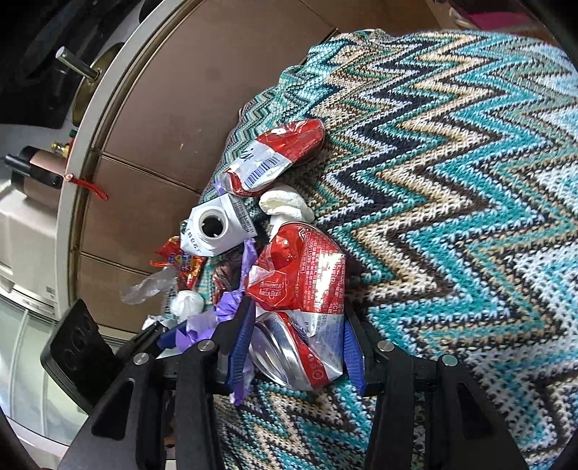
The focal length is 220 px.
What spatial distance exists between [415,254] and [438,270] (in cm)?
1.4

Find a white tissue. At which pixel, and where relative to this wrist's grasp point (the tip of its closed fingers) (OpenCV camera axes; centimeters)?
[285, 206], offset (-0.6, -6.2, 1.1)

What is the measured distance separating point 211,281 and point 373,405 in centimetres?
23.2

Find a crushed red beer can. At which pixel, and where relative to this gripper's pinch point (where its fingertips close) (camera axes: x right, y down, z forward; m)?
(300, 282), offset (0.002, -0.019, -0.021)

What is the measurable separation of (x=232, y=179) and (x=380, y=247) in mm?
133

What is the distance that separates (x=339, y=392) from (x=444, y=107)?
0.577ft

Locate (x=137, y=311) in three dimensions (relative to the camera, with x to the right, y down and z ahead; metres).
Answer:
(-0.474, 0.196, 0.532)

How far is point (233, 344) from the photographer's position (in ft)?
0.256

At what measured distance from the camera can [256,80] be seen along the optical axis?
39.0 centimetres

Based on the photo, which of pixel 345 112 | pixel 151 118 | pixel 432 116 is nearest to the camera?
pixel 432 116

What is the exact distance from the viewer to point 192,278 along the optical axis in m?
0.298

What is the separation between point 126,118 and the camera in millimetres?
301

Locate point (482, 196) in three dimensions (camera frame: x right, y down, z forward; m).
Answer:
(0.086, -0.023, 0.072)

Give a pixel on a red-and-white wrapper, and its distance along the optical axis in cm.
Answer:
[275,159], 15.6 cm

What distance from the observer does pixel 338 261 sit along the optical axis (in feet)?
0.338

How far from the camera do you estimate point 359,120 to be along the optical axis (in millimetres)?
144

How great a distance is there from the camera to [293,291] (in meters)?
0.110

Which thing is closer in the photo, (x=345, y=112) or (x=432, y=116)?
(x=432, y=116)

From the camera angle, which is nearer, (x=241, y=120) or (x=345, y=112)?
(x=345, y=112)

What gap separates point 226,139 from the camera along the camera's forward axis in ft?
1.442
